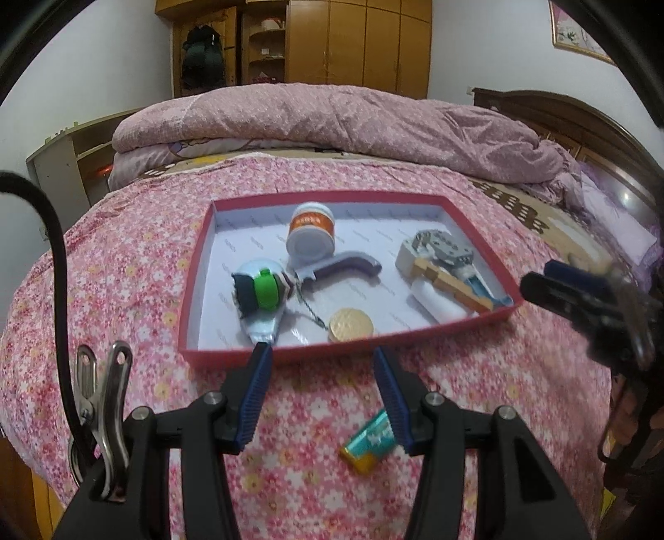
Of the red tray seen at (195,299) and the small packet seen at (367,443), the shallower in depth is the small packet.
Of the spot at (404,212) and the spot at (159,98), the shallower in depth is the spot at (404,212).
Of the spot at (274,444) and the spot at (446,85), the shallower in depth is the spot at (274,444).
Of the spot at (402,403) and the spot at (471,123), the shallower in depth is the spot at (402,403).
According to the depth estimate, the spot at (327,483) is 4.5 inches from the camera.
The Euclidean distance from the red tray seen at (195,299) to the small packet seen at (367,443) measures 6.1 inches.
